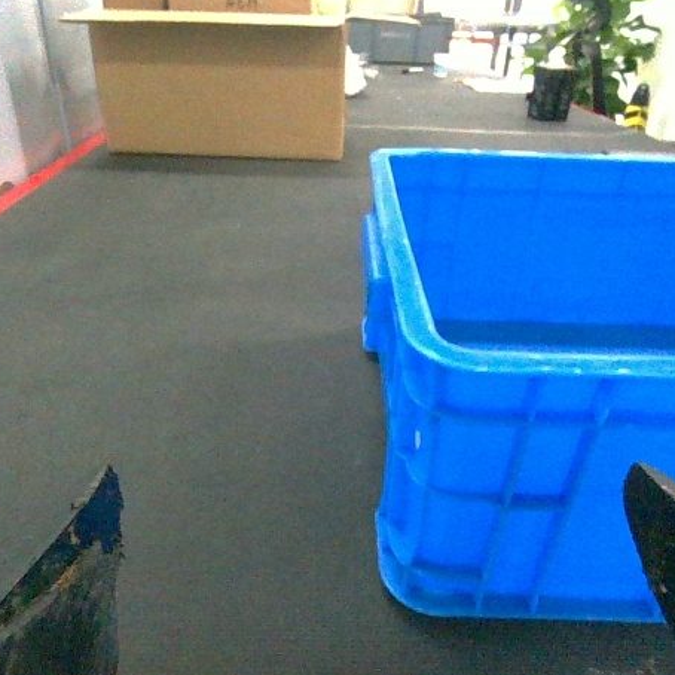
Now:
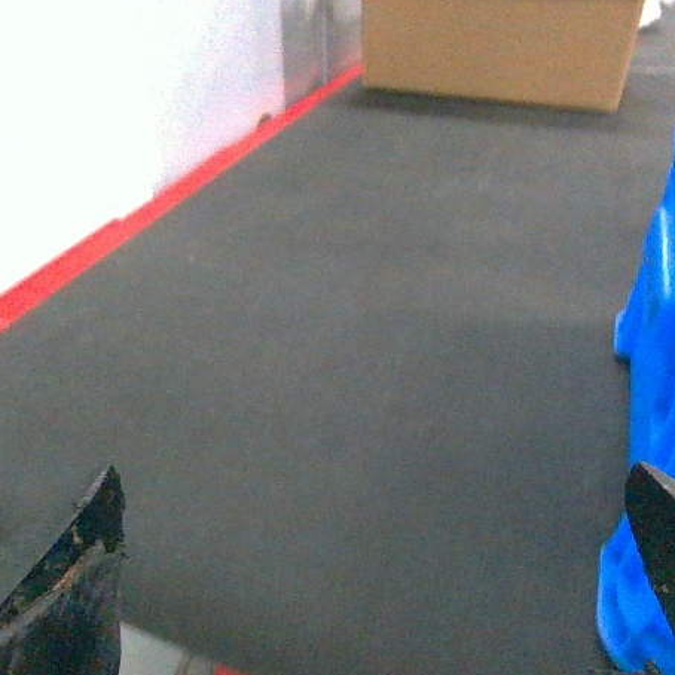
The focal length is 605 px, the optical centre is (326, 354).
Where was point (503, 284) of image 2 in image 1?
[264, 310]
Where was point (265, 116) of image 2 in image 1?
[5, 185]
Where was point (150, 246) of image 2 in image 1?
out of view
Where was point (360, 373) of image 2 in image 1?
[137, 411]
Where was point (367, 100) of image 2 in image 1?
[115, 163]
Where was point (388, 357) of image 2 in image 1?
[163, 391]
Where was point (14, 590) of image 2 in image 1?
on the gripper
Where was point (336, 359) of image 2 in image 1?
[110, 402]
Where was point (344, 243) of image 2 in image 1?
[105, 294]
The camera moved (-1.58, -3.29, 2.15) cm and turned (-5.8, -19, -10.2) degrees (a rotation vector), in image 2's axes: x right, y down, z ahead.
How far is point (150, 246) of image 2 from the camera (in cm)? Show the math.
In image 1: out of view, so can't triangulate
Depth by eye: about 68.4 cm
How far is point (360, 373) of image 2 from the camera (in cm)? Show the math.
In image 1: (137, 411)
Lens distortion: small
Corrected for the turn = (137, 411) rotated by (5.8, 19, 10.2) degrees = (341, 333)
Shift in y = 333 - 373 = -40 px
Pixels from centre = 333 - 354 = -21 px
Depth = (focal length * move down - pixels from centre * move ahead) / shift = (605 * (-3.29) - (-21) * 2.15) / (-40) = (-1990.45 - (-45.15)) / (-40) = -1945.3 / (-40) = 48.6 cm
